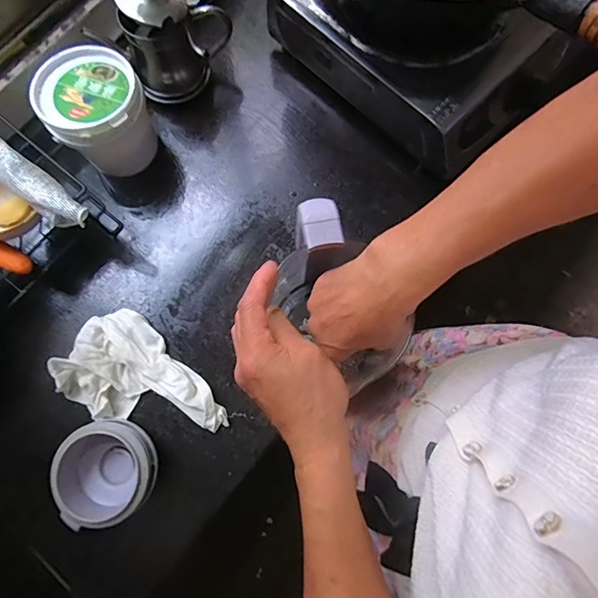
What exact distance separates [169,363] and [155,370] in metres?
0.02

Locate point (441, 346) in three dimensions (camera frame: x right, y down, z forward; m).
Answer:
(0.177, 0.058, 0.537)

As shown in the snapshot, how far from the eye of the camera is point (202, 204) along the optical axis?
24.37 inches

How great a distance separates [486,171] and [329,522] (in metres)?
0.25

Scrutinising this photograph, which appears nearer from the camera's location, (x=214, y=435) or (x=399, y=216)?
(x=214, y=435)

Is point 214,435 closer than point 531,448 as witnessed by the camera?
No

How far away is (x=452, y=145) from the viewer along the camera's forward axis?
0.57m

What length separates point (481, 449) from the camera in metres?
0.31

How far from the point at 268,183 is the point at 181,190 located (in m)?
0.13

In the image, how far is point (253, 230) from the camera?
0.61m

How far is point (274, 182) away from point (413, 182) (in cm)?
21.3

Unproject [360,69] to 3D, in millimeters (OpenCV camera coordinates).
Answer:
(82, -308, 565)

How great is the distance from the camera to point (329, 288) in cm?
35.3

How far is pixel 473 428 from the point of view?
326 mm

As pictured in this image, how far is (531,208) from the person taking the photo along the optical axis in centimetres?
26.3

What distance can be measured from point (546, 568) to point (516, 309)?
1.32 metres

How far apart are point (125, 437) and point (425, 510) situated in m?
0.35

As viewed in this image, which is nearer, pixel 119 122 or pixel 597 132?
pixel 597 132

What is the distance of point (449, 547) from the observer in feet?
0.92

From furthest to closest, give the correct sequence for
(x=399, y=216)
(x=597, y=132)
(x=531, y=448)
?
(x=399, y=216), (x=531, y=448), (x=597, y=132)

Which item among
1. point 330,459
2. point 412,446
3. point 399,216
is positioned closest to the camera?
point 330,459

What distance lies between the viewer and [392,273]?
0.989ft

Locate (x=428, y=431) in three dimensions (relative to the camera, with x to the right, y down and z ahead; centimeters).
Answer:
(11.2, 11.5, 37.7)
